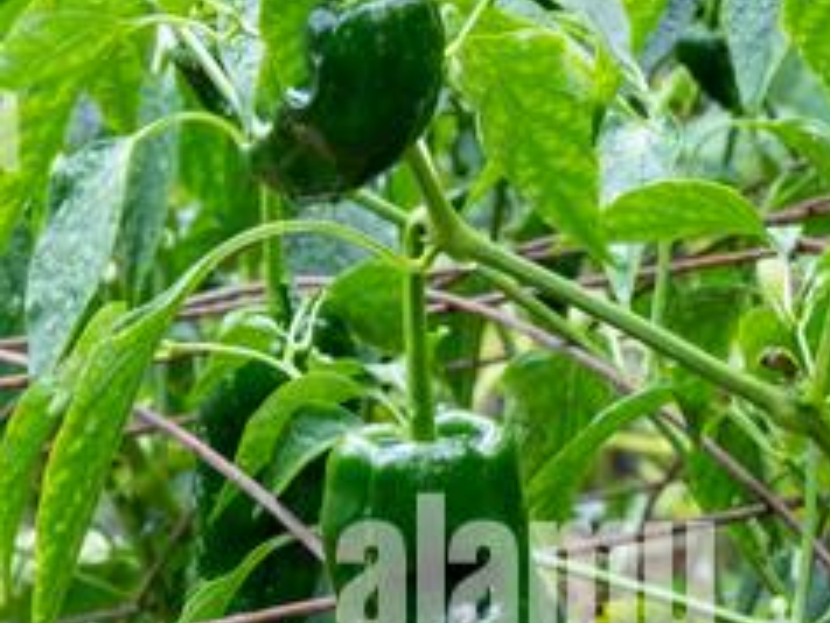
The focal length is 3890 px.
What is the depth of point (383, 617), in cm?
87.7
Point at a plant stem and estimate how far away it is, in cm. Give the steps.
Location: (639, 330)
Endpoints: (464, 236), (814, 425)
Size in the image = √((814 - 464)² + (425 - 236)²) = 398 px
Physical size ≈ 9.1 cm
Distance from the camera = focal length · physical size / size in the image = 3890 · 9.1 / 398 = 88.9 cm
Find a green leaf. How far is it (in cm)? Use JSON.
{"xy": [85, 456], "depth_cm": 84.8}
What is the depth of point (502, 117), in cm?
86.4
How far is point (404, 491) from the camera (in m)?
0.868
